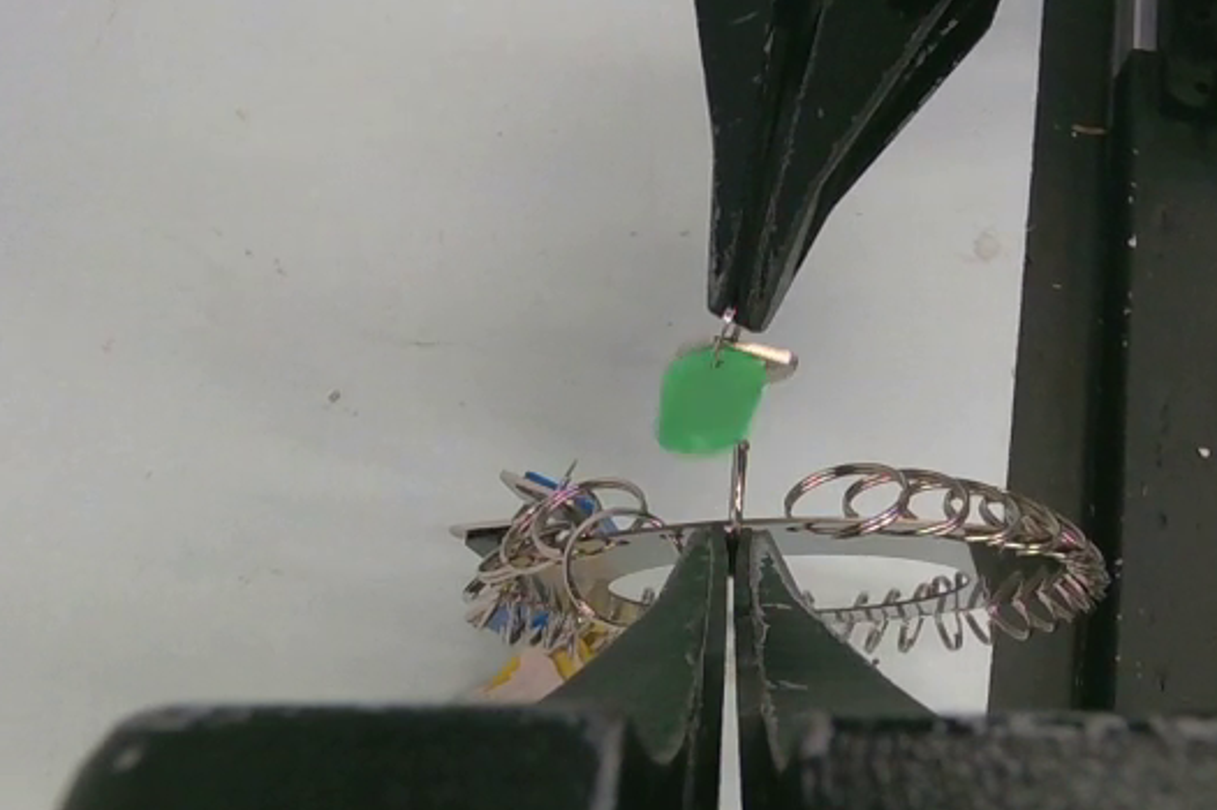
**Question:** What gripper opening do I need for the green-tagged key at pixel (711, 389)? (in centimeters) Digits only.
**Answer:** 2.1

